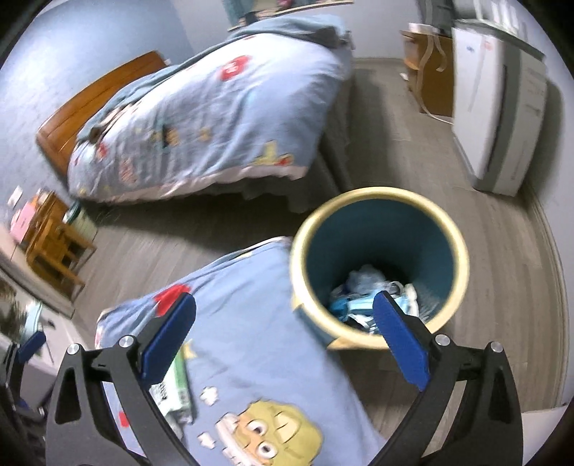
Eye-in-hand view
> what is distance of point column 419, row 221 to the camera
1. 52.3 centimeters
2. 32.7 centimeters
2. 32.7 centimeters
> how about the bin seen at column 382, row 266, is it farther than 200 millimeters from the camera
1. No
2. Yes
2. Yes
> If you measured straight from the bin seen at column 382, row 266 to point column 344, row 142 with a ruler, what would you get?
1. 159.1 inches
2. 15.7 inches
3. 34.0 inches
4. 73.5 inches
2. 15.7 inches
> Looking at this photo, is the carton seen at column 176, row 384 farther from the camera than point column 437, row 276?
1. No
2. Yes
1. No
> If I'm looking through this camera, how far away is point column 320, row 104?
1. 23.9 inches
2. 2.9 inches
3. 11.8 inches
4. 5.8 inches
3. 11.8 inches
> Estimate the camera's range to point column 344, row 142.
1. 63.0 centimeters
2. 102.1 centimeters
1. 63.0 centimeters
